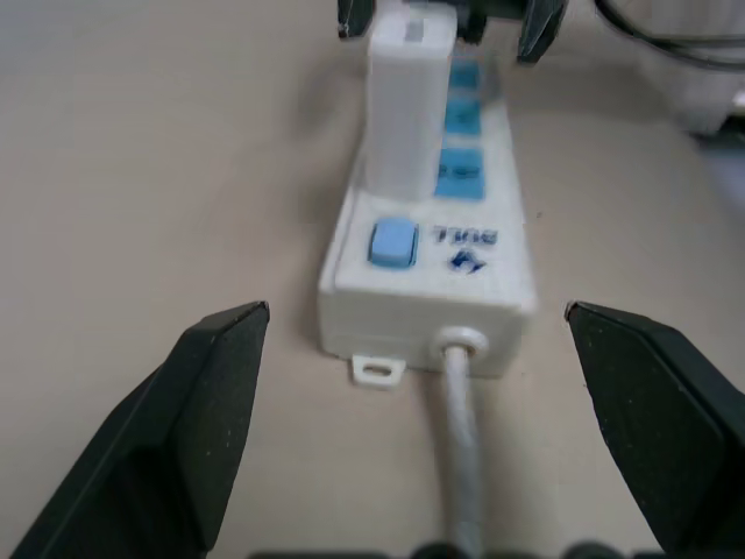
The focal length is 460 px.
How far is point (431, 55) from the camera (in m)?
0.12
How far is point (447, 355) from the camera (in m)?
0.13
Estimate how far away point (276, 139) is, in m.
0.22
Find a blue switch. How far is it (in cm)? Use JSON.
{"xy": [394, 239], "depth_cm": 12.6}
